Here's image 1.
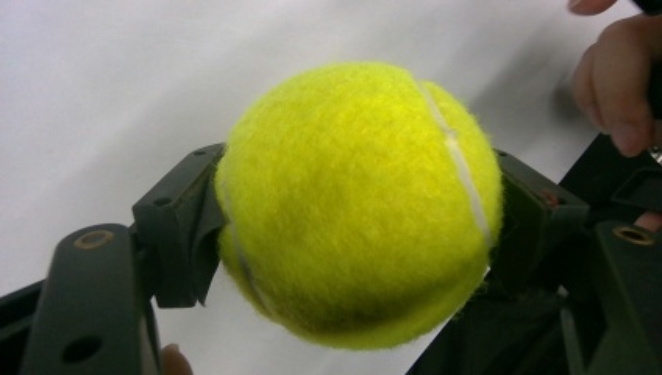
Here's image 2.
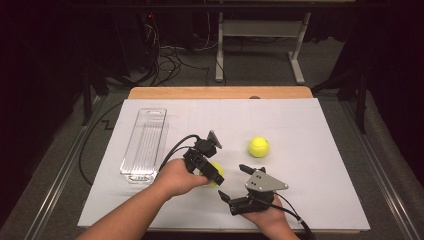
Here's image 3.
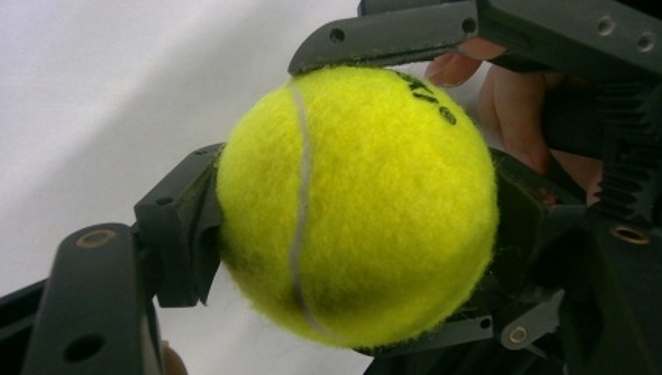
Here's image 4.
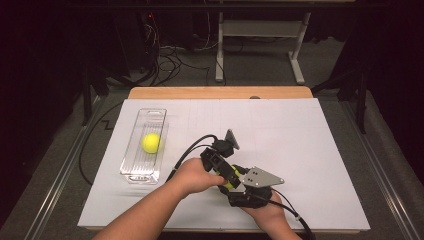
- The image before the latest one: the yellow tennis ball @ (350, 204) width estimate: 6 cm
